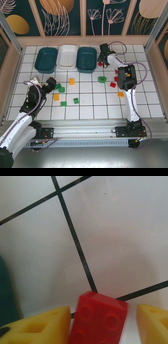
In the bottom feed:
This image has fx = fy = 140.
Operator: Check the distance from my fingertips to the red brick seen at x=98, y=320.
Robot: Around 0.015 metres
